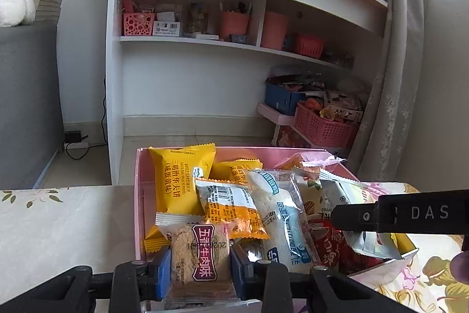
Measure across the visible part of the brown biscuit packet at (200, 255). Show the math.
Physical size: about 4.5 cm
Edges: (199, 223), (202, 301)
Size in pixels = sqrt((202 - 199)^2 + (301 - 223)^2) = 78 px
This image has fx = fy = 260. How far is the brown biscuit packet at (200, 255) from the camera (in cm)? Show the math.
Distance from the camera = focal length * physical size / size in pixels = 260 * 4.5 / 78 = 15.0 cm
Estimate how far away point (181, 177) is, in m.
0.227
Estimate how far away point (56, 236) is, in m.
0.214
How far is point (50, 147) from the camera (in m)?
0.773
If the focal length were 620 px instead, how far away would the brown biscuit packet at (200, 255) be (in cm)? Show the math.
Distance from the camera = focal length * physical size / size in pixels = 620 * 4.5 / 78 = 35.8 cm
